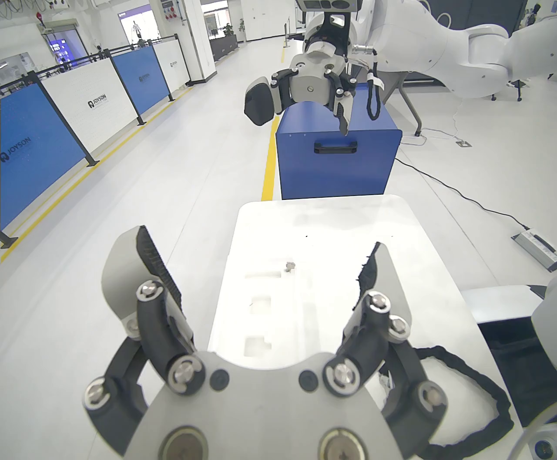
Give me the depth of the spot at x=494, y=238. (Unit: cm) I'd say 127.9 centimeters.
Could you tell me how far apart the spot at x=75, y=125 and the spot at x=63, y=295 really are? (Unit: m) Approximately 2.474 meters.
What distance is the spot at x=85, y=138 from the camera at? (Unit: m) Estimated at 2.715 meters.
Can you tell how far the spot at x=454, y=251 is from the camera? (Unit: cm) Maybe 125.7 centimeters.
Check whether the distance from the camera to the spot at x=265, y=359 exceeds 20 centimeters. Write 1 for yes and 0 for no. 1
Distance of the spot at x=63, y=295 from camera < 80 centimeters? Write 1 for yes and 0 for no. 0
